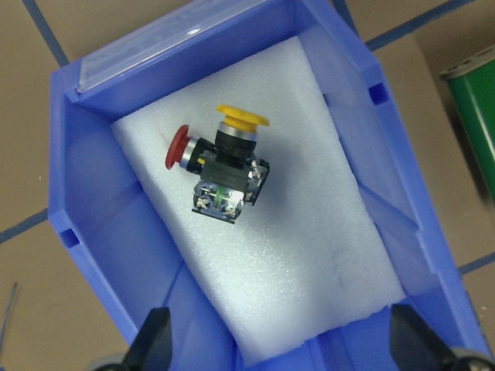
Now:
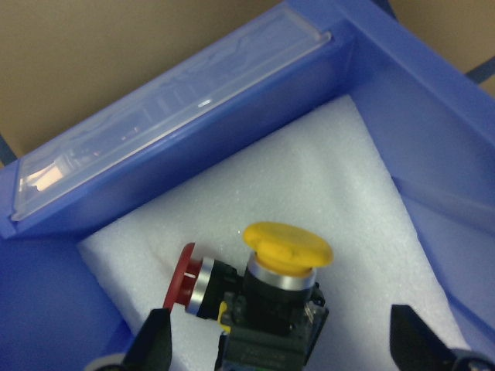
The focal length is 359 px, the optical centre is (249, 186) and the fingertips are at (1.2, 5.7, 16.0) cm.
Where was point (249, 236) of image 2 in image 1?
[218, 108]
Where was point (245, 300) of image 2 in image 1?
[216, 155]
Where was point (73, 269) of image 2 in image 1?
[109, 141]
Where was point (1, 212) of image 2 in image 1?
[69, 87]
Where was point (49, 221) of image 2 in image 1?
[99, 97]
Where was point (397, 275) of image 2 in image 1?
[323, 165]
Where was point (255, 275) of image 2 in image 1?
[221, 131]
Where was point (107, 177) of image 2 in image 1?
[136, 70]
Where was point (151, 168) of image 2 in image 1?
[162, 70]
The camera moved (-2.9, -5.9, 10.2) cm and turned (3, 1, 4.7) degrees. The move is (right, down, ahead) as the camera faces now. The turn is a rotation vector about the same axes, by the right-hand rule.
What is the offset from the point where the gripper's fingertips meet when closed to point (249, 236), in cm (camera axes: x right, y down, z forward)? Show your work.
Same point in image 1: (218, 108)
Lens distortion: small
With the camera's turn undone = (218, 108) rotated by (-3, -1, -4.7) degrees = (207, 130)
Parallax in y = 130 − 236 = -106 px
Pixels from centre = 130 − 186 = -56 px
Depth = (focal length × move down − pixels from centre × move ahead) / parallax = (359 × (-5.9) − (-56) × 10.2) / (-106) = (-2118.1 − (-571.2)) / (-106) = -1546.9 / (-106) = 14.6 cm
Right of the camera = (x − centre x) × depth / focal length = (249 − 249) × 14.6 / 359 = 0.0 cm
Down from the camera = (y − centre y) × depth / focal length = (236 − 186) × 14.6 / 359 = 2.0 cm
Offset = (right, down, depth) − fingertips = (0.0, 2.0, 14.6) − (1.2, 5.7, 16.0) = (-1.2, -3.7, -1.4) cm
Between the fingers? no
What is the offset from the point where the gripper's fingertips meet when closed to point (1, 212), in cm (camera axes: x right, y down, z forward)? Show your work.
Same point in image 1: (69, 87)
Lens distortion: small
With the camera's turn undone = (69, 87) rotated by (-3, -1, -4.7) degrees = (57, 121)
Parallax in y = 121 − 212 = -91 px
Pixels from centre = 121 − 186 = -65 px
Depth = (focal length × move down − pixels from centre × move ahead) / parallax = (359 × (-5.9) − (-65) × 10.2) / (-91) = (-2118.1 − (-663)) / (-91) = -1455.1 / (-91) = 16.0 cm
Right of the camera = (x − centre x) × depth / focal length = (1 − 249) × 16.0 / 359 = -11.1 cm
Down from the camera = (y − centre y) × depth / focal length = (212 − 186) × 16.0 / 359 = 1.2 cm
Offset = (right, down, depth) − fingertips = (-11.1, 1.2, 16.0) − (1.2, 5.7, 16.0) = (-12.3, -4.5, 0.0) cm
Between the fingers? no
